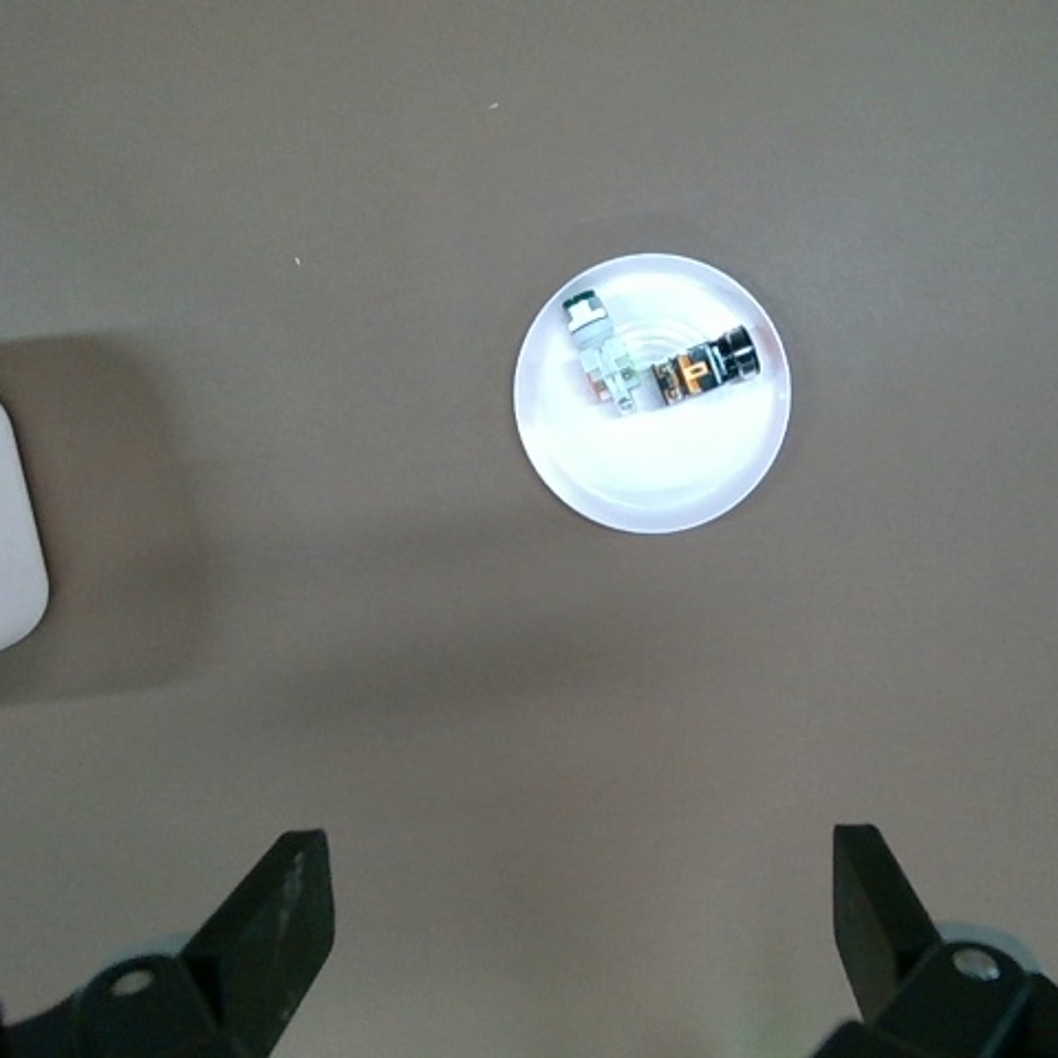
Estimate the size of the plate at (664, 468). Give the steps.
Physical span ~ 18.5 cm
Opposite edges: (652, 254), (652, 532)
Span in the image = 532 - 254 = 278 px
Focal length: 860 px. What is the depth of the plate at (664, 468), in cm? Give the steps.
Depth = focal length * physical span / span in the image = 860 * 18.5 / 278 = 57.2 cm
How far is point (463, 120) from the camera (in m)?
0.56
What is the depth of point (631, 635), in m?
0.61
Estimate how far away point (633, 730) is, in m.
0.62
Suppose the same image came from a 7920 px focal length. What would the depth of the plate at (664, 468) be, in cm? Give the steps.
Depth = focal length * physical span / span in the image = 7920 * 18.5 / 278 = 527.1 cm
